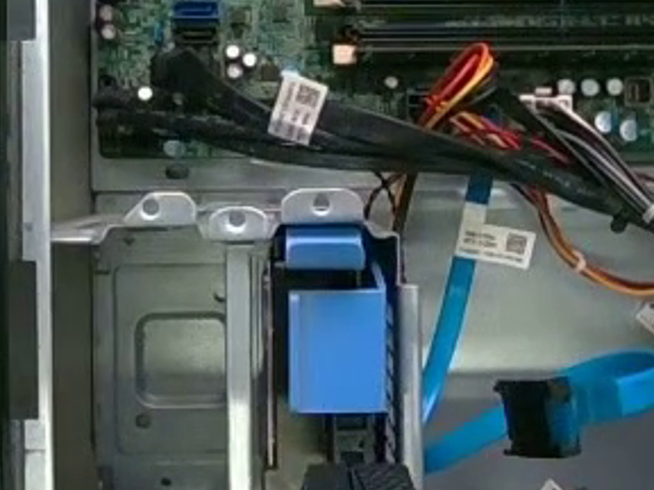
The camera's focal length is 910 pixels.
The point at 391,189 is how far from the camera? 28.3 cm
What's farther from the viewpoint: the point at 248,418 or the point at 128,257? The point at 128,257
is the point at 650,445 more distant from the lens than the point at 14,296 Yes
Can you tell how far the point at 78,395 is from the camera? 31.6 cm
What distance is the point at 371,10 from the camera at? 31.8 cm
